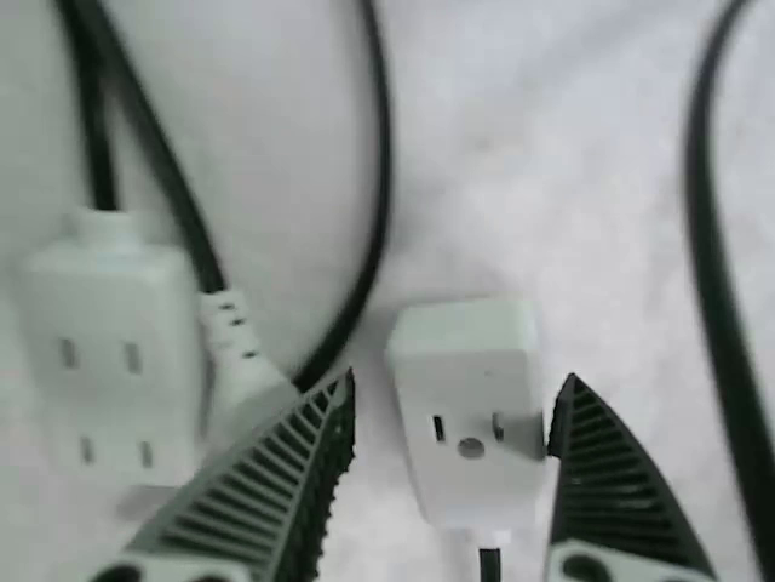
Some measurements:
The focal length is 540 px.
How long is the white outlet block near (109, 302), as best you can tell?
5.8 cm
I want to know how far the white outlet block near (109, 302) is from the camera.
10.7 cm
